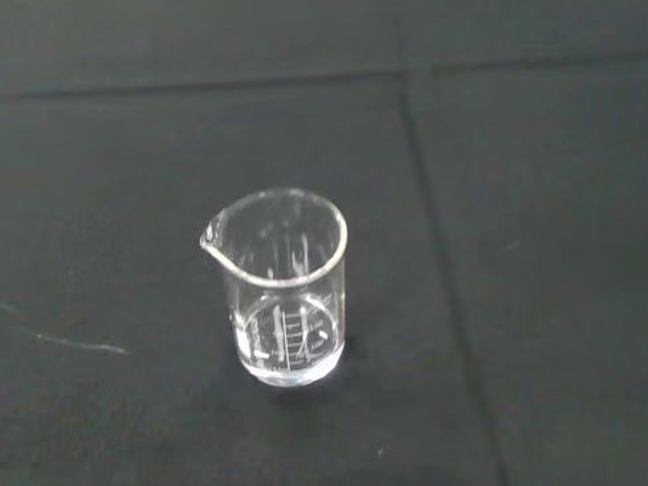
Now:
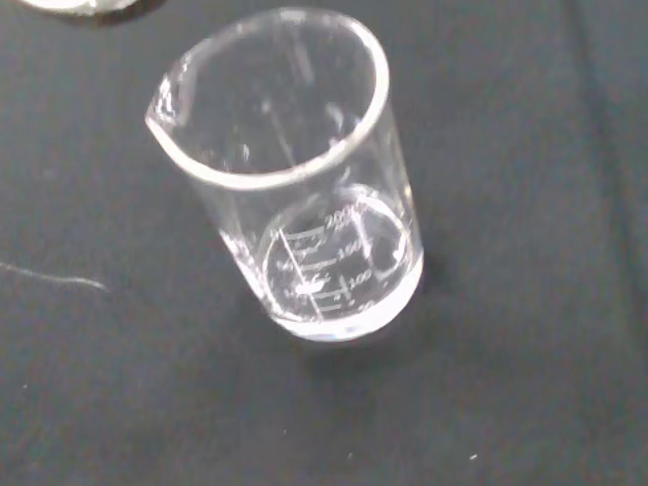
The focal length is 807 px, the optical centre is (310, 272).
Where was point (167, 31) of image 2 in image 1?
[151, 178]
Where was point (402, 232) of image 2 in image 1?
[333, 321]
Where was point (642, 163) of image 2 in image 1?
[468, 286]
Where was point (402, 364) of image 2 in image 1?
[334, 400]
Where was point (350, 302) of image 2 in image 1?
[307, 360]
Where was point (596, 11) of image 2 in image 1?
[439, 193]
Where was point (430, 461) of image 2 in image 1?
[355, 455]
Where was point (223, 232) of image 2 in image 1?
[236, 313]
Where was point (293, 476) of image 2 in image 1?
[271, 466]
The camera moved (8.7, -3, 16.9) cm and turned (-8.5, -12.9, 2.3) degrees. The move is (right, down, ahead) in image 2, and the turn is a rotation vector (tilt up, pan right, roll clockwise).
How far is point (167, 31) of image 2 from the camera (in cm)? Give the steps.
Same point in image 1: (151, 178)
Lens distortion: small
With the camera's turn undone = (151, 178) rotated by (8.5, 12.9, -2.3) degrees = (327, 59)
Disparity in x = 327 - 167 = 160 px
Pixels from centre = 327 - 310 = 17 px
Depth = (focal length * move right - pixels from centre * move ahead) / disparity = (807 * 8.7 - 17 * 16.9) / 160 = (7020.9 - 287.3) / 160 = 6733.6 / 160 = 42.1 cm
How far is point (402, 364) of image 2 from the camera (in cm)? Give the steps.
Same point in image 1: (334, 400)
Lens distortion: small
With the camera's turn undone = (334, 400) rotated by (8.5, 12.9, -2.3) degrees = (522, 276)
Disparity in x = 522 - 402 = 120 px
Pixels from centre = 522 - 310 = 212 px
Depth = (focal length * move right - pixels from centre * move ahead) / disparity = (807 * 8.7 - 212 * 16.9) / 120 = (7020.9 - 3582.8) / 120 = 3438.1 / 120 = 28.7 cm
